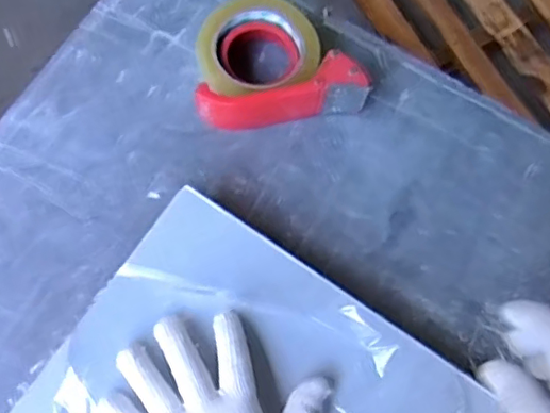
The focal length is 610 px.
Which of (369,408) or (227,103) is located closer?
(369,408)

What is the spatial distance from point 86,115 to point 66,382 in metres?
0.24

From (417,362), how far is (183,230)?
210 mm

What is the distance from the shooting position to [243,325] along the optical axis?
1.533ft

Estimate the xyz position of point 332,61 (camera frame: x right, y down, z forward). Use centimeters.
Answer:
(5.0, -12.6, 52.8)

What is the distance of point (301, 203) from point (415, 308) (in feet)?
0.44

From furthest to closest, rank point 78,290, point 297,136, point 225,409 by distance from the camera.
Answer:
point 297,136 → point 78,290 → point 225,409

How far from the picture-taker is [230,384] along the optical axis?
0.44m

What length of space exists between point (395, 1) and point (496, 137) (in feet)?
2.75

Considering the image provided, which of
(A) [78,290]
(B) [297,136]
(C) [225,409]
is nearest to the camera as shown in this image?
(C) [225,409]

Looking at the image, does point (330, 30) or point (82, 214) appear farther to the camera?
point (330, 30)

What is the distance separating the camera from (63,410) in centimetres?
44.5

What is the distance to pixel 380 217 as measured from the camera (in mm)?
555

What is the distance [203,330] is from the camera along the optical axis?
1.518 feet

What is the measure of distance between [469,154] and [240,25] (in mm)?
246

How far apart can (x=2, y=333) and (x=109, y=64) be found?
26.3cm

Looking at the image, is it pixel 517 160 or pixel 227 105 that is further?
pixel 517 160

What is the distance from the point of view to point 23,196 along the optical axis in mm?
541

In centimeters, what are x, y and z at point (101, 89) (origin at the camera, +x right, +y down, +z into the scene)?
(-16.4, -11.0, 57.5)

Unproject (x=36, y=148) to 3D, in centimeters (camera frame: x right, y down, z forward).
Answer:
(-21.8, -5.3, 55.4)

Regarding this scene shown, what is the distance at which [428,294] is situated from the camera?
1.762 feet

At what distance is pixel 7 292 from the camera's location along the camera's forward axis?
0.52 meters

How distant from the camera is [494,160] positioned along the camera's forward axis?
0.57 meters
